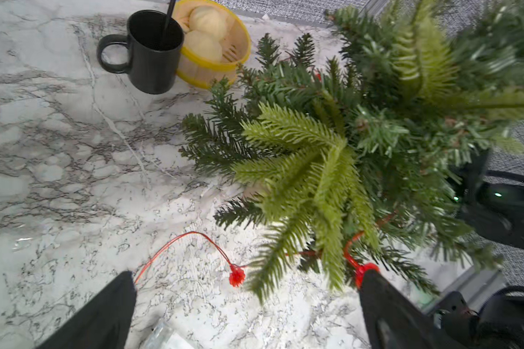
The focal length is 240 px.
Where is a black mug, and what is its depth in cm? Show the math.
Pixel: (153, 58)
Opposite edges: (128, 76), (165, 14)
Apparent span = sqrt((165 - 128)^2 + (76 - 14)^2) = 72 px
Physical span ≈ 10.8 cm
Depth = focal length * physical span / apparent span = 240 * 10.8 / 72 = 36.0 cm
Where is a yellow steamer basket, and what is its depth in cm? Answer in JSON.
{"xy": [197, 70], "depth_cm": 43.2}
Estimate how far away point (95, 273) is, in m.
0.29
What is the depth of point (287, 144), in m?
0.17
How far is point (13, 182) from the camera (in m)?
0.29
